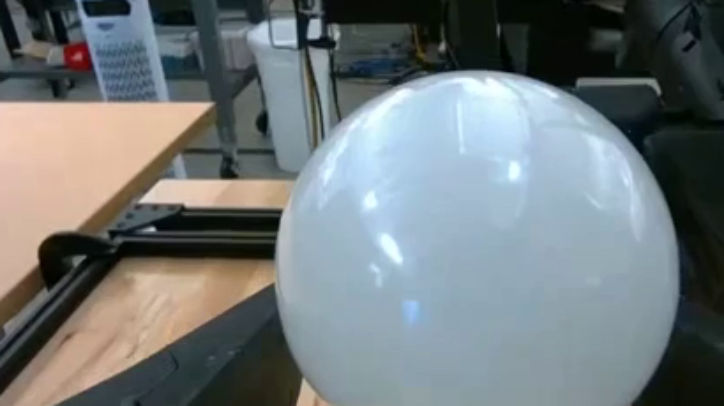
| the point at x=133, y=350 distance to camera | 49.9 centimetres. |
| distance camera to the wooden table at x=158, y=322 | 52.9 centimetres. |
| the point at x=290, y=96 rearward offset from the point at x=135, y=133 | 122.0 centimetres. |
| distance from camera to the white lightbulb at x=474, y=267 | 6.4 centimetres. |
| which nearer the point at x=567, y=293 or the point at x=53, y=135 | The point at x=567, y=293. |
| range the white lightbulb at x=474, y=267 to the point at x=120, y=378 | 4.3 centimetres. |
